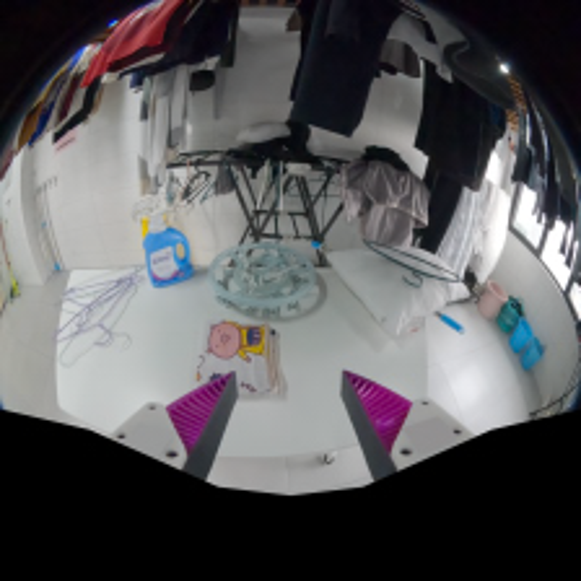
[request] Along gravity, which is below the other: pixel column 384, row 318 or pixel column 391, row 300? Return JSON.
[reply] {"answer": "pixel column 384, row 318"}
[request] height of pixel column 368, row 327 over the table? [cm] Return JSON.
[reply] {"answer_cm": 0.0}
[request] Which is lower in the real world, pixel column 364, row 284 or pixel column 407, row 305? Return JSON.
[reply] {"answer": "pixel column 364, row 284"}
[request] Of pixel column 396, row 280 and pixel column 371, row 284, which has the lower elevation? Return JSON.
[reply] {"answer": "pixel column 371, row 284"}
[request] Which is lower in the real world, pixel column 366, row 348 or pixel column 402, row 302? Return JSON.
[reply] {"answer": "pixel column 366, row 348"}
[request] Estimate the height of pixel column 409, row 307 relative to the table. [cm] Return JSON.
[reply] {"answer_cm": 10.5}
